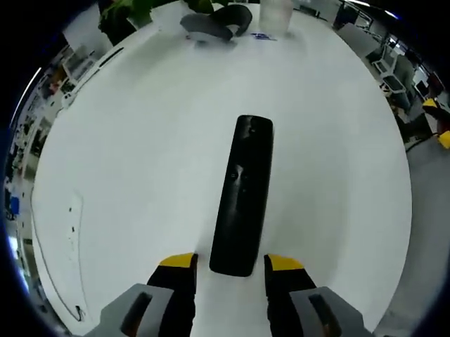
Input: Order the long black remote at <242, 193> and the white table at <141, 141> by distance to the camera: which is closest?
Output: the long black remote
